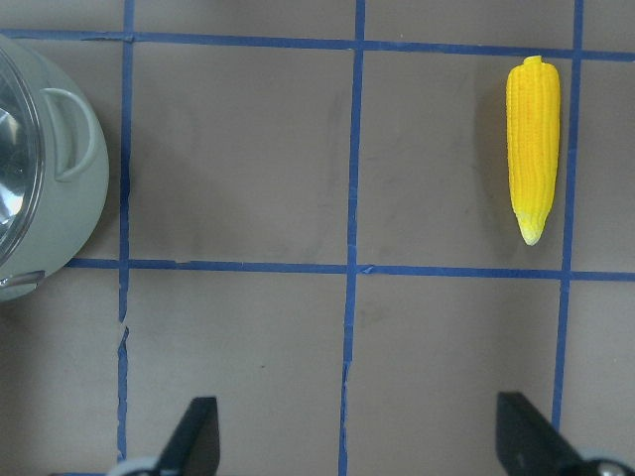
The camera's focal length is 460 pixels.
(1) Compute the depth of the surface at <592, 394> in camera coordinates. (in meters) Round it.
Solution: 0.51 meters.
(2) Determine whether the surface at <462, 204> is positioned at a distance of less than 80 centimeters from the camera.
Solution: Yes.
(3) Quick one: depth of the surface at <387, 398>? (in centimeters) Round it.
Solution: 51 centimeters.
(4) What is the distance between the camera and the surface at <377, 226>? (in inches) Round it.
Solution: 20 inches.
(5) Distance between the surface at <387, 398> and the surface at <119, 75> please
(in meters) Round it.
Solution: 0.45 meters.
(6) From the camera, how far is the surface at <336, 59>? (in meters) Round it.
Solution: 0.48 meters.
